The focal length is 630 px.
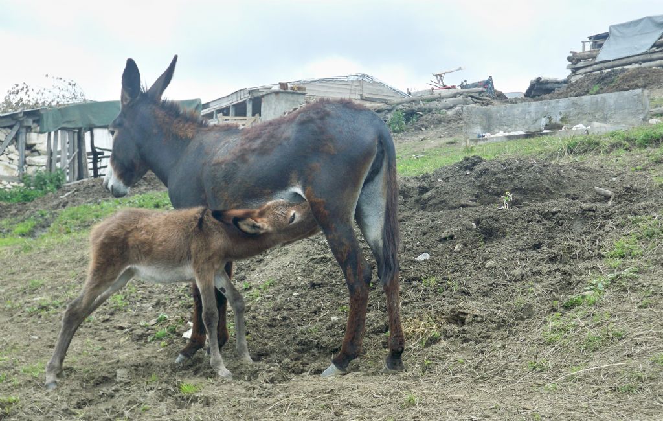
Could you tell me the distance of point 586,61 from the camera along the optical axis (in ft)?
98.2

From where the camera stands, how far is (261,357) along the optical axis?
19.4 ft

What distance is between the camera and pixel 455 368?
501 cm

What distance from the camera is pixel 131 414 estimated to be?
450cm

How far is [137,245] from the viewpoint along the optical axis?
567 cm

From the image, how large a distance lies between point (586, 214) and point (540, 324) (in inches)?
92.6

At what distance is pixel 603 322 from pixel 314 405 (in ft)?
8.23

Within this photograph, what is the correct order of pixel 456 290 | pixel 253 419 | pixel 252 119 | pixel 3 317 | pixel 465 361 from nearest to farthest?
pixel 253 419, pixel 465 361, pixel 456 290, pixel 3 317, pixel 252 119

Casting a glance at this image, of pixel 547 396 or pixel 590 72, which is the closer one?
pixel 547 396

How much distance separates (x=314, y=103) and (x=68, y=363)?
330 centimetres

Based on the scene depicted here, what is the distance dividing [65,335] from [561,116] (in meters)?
12.7

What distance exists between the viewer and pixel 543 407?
402 cm

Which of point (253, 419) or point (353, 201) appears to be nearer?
point (253, 419)

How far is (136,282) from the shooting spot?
8617mm

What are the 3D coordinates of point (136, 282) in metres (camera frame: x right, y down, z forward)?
(-2.68, 0.98, 8.66)

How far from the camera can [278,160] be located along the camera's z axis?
558 cm

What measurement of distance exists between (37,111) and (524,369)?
2044 cm

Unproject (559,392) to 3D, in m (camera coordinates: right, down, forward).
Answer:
(1.57, 1.25, 4.32)

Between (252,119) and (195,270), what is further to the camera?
(252,119)

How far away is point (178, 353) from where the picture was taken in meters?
6.12

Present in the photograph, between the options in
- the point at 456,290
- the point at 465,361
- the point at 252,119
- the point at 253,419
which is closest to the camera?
the point at 253,419

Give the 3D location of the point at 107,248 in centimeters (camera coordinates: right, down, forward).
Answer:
(-199, 34, 561)

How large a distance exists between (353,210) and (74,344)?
130 inches
